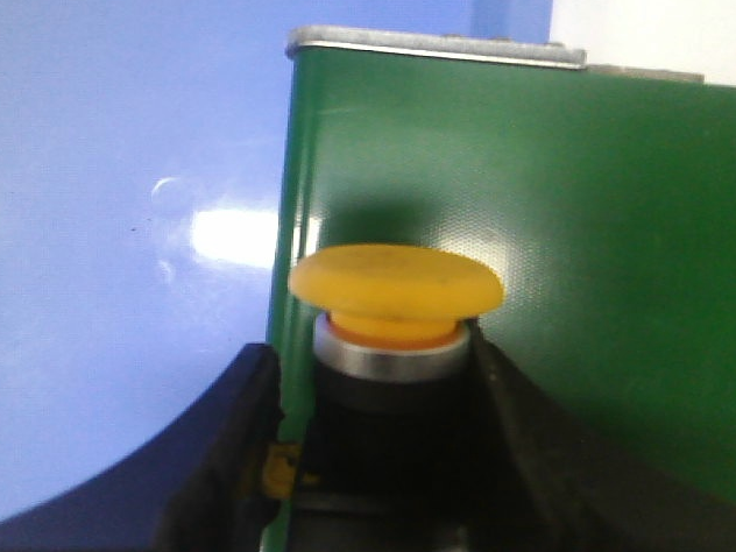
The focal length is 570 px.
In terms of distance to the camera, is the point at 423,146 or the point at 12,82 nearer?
the point at 423,146

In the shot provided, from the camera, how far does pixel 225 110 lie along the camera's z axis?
209 mm

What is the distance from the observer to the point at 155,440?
0.272 ft

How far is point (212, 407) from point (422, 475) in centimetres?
4.1

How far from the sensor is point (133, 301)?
214 millimetres

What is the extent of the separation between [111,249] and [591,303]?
167mm

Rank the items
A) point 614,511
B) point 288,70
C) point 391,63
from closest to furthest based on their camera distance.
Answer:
point 614,511 → point 391,63 → point 288,70

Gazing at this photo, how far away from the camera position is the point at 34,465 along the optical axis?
21.7 cm

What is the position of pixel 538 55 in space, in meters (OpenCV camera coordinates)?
(0.042, -0.055, 0.142)

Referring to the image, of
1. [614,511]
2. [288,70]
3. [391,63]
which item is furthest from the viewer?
[288,70]

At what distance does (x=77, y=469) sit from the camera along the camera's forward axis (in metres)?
0.216

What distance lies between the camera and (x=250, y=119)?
0.685ft

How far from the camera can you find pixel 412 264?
11.1 centimetres

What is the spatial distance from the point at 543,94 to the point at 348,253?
0.066 metres

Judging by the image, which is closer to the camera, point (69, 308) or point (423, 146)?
point (423, 146)

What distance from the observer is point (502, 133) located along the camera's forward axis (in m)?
0.141

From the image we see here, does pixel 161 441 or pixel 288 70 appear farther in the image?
pixel 288 70

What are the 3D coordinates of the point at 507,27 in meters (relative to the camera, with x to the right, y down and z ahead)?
(0.051, -0.092, 0.210)

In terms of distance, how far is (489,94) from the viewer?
0.462ft

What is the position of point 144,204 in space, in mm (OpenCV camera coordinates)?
(-82, -27, 213)

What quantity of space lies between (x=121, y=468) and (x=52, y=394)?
6.50 inches

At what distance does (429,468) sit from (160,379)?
0.169m

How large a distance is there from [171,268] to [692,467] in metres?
0.174
